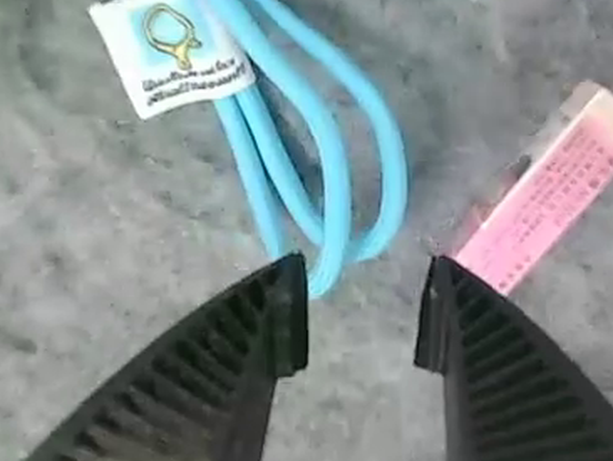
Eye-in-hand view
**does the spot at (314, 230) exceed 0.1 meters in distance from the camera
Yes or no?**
Yes.

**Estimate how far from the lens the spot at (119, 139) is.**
Approximately 0.191 meters.

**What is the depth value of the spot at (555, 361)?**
Approximately 0.105 meters.

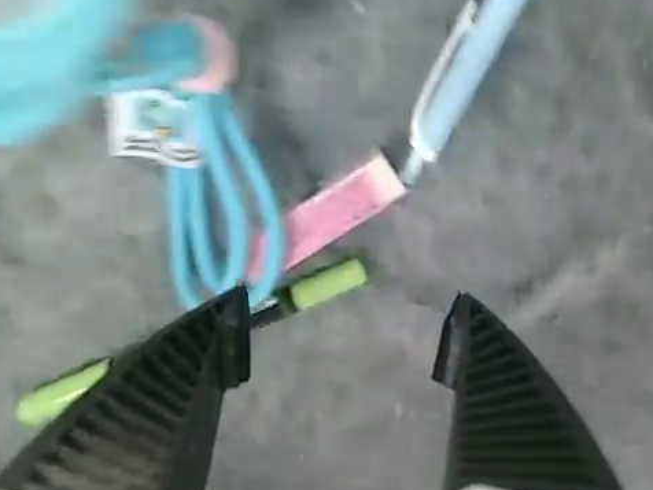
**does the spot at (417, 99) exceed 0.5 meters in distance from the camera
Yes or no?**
No.

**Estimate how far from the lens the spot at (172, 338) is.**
Approximately 0.113 meters.

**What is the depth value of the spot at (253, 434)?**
Approximately 0.249 meters.

